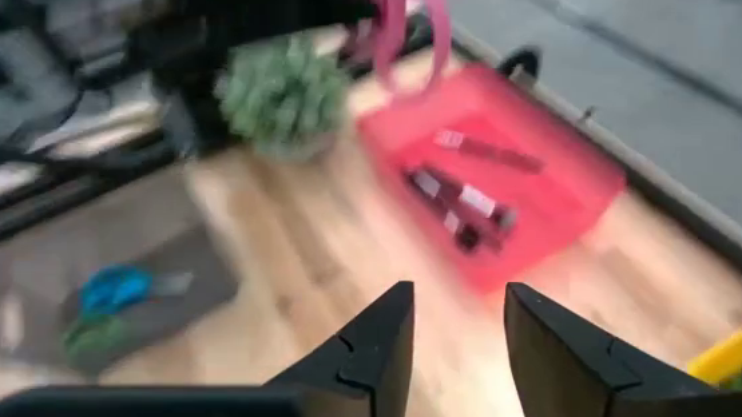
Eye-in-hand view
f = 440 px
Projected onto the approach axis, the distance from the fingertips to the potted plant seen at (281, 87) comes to 399 millimeters.
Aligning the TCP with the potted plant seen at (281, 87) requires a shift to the left.
